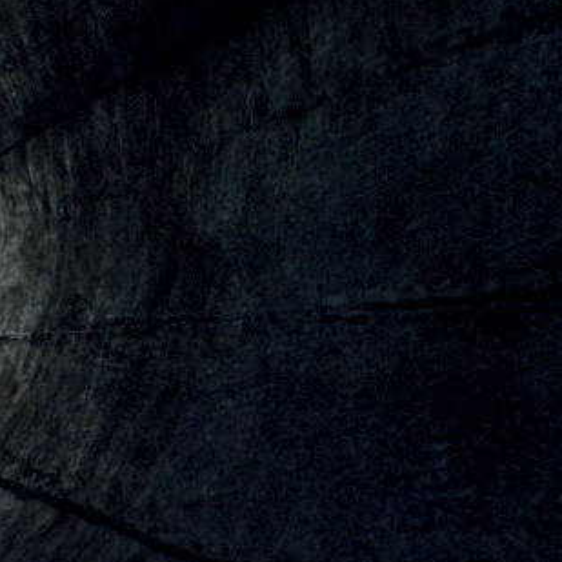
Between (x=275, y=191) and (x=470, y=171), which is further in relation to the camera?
(x=275, y=191)

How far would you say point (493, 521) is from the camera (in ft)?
1.54

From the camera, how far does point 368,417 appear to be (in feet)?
2.04

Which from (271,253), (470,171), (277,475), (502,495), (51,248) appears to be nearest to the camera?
(502,495)

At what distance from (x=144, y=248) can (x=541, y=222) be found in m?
0.71

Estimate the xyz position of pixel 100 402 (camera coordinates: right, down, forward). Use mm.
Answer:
(-311, 212, 968)

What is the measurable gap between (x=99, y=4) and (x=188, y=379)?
0.77 metres

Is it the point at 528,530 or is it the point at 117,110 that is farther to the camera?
the point at 117,110

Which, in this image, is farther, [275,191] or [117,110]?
[117,110]

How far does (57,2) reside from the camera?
4.14 ft

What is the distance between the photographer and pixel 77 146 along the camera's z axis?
1318 millimetres

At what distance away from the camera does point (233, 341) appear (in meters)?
0.83

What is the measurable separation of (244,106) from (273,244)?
25 cm

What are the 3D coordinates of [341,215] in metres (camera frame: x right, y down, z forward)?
(0.08, -0.08, 0.80)

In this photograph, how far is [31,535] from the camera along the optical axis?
0.82 metres

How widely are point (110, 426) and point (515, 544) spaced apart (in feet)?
2.14

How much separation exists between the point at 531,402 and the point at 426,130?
1.20 ft

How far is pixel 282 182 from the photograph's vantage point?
89 centimetres

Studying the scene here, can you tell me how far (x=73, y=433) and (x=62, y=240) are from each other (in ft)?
1.76

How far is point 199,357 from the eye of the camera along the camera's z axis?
2.84ft

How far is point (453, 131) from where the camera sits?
719 mm

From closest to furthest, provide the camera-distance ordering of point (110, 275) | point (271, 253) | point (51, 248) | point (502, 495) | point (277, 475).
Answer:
point (502, 495) → point (277, 475) → point (271, 253) → point (110, 275) → point (51, 248)

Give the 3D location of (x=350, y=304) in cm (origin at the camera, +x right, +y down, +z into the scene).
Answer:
(8, 3, 73)
